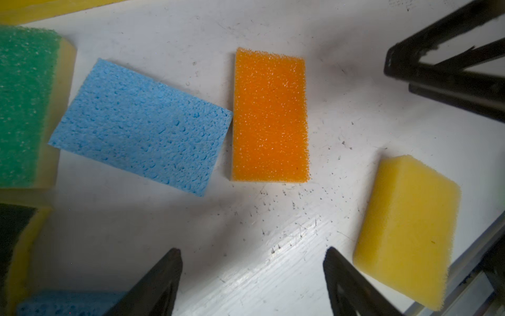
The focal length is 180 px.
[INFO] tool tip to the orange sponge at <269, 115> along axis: 4.0 inches
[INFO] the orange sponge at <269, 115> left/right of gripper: right
